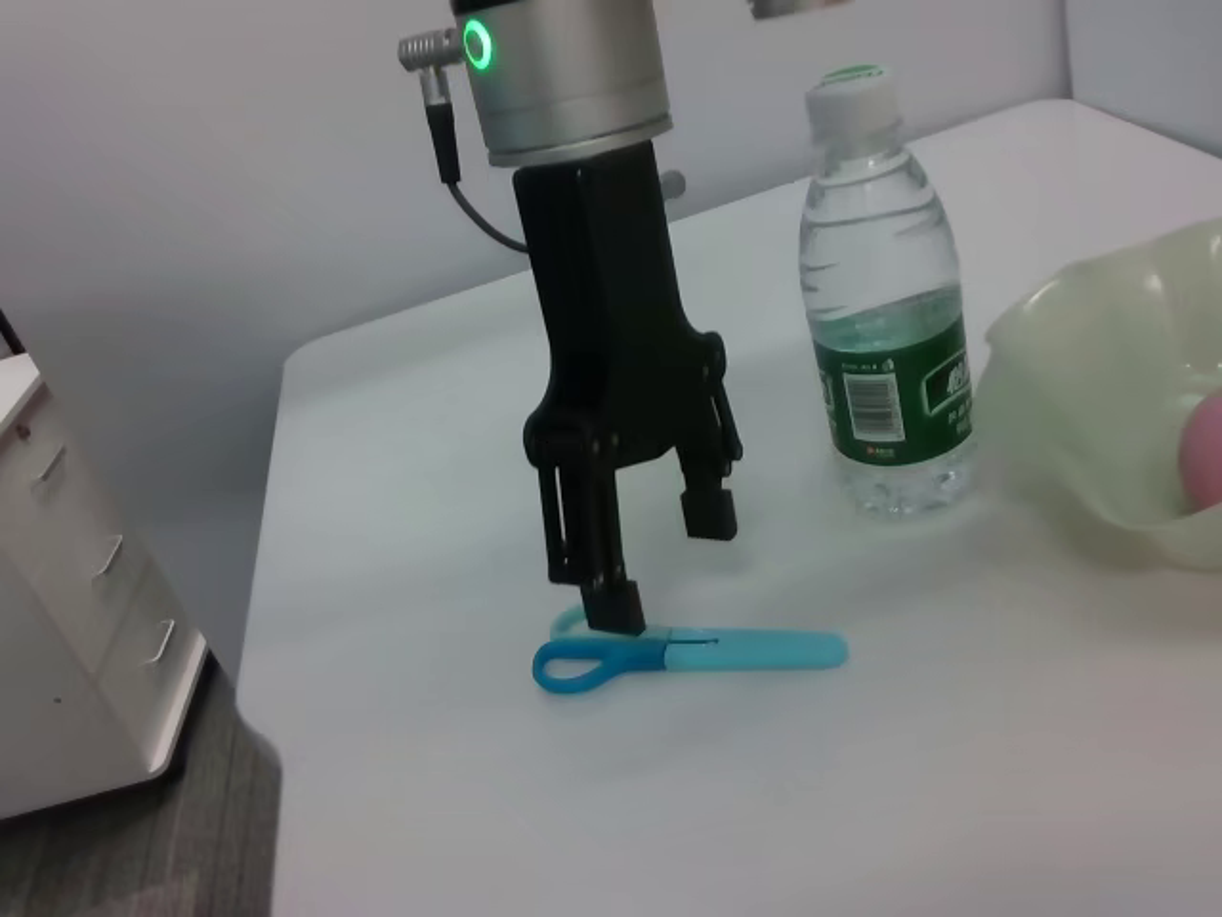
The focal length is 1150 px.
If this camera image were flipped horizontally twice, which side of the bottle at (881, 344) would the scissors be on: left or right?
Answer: left
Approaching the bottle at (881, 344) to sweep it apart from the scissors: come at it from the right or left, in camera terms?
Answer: left
